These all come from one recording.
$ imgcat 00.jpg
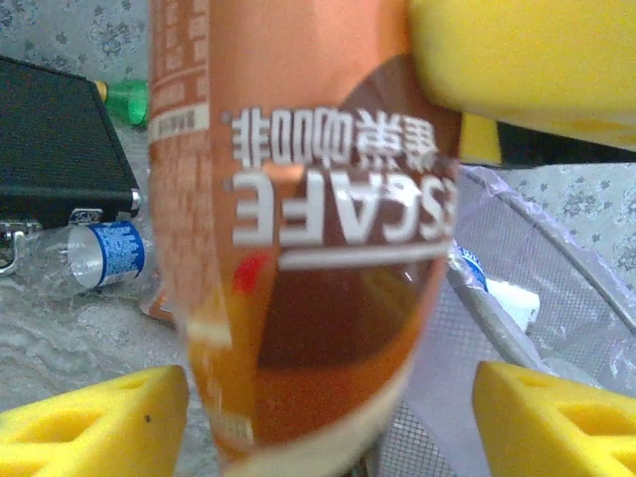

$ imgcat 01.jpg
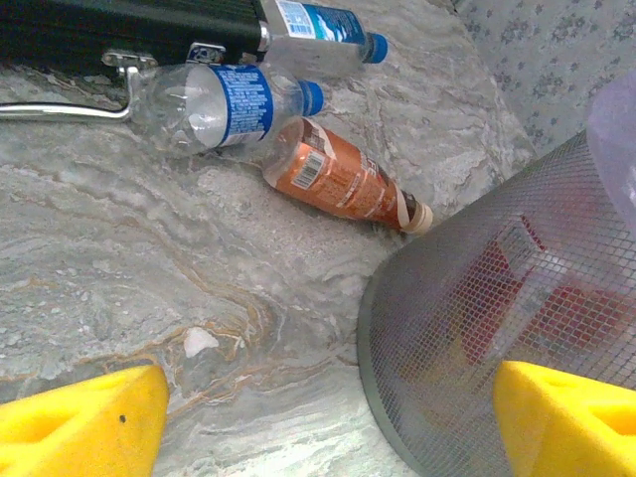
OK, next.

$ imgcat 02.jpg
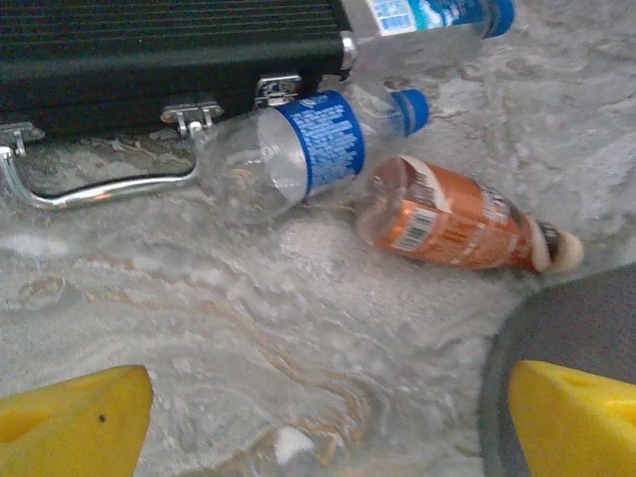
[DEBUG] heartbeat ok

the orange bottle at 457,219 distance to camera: 22.0 centimeters.
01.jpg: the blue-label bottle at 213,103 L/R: Left.
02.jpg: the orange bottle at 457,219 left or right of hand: Right.
